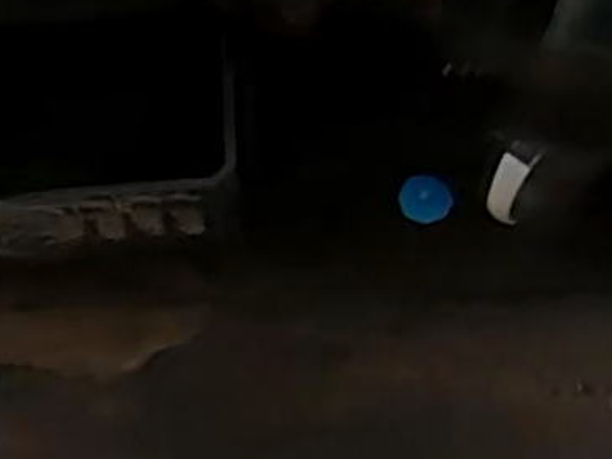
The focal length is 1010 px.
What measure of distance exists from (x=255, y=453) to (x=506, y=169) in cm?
46.9

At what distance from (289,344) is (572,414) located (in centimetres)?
37.4

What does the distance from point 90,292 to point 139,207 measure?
0.517 feet

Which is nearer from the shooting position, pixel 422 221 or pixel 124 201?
pixel 124 201

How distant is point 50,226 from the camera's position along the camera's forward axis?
4.122 ft

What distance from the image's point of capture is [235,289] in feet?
4.374

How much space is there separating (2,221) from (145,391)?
28.1cm

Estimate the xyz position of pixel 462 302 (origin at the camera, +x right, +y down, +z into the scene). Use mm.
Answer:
(209, 99, 1343)

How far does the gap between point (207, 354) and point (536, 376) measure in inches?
16.78

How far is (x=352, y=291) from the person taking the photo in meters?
1.349

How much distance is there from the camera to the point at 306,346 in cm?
131.6

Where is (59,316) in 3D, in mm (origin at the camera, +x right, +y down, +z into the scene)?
(-324, 114, 1309)

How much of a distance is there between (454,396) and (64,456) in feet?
1.654

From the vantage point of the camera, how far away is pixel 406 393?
129.4cm

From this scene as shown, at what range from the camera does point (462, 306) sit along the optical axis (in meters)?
1.341

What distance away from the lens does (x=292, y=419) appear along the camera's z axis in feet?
4.196

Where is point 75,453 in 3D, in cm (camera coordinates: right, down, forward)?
(-29.2, 28.3, 125.4)

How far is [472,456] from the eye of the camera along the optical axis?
4.135 feet

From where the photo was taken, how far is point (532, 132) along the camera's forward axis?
1.259 metres
